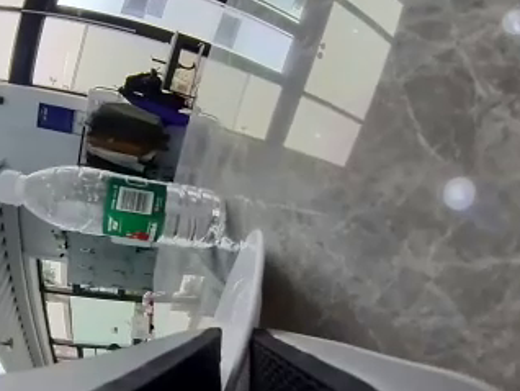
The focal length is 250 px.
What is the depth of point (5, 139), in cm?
255.1
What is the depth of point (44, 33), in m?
2.422
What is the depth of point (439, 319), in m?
0.075
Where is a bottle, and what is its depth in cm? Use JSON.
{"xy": [84, 200], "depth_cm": 23.0}
